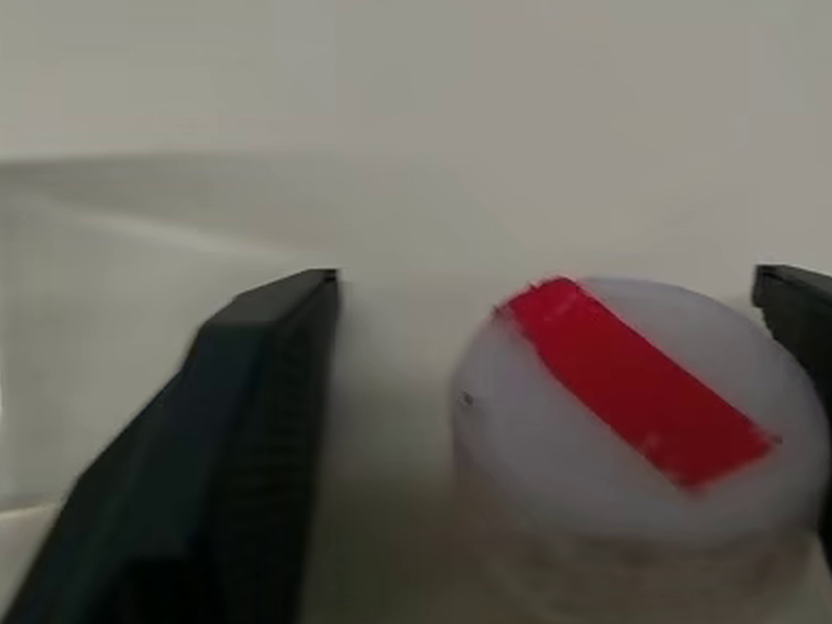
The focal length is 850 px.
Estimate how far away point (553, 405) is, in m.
0.08
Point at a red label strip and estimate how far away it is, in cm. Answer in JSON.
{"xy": [656, 405], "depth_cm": 7.6}
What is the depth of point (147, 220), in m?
0.11
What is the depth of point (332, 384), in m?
0.10
